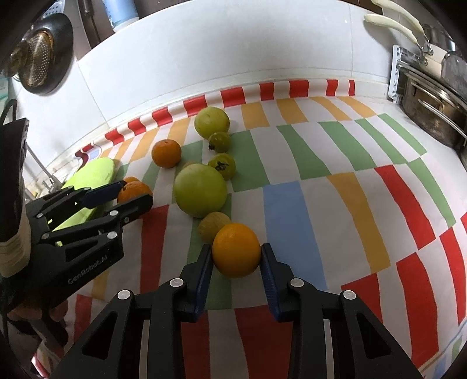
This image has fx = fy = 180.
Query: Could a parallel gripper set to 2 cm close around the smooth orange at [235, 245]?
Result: nope
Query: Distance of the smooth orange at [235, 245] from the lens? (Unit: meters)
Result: Depth: 0.107 m.
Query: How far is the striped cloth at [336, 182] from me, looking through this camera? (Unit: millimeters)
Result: Its depth is about 167 mm.
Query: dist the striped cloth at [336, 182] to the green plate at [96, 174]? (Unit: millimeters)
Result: About 385 mm apart.
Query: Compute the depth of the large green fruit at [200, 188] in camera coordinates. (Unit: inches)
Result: Maybe 5.7 in.
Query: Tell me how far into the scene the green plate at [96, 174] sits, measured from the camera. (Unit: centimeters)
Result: It's about 26.5 cm away.
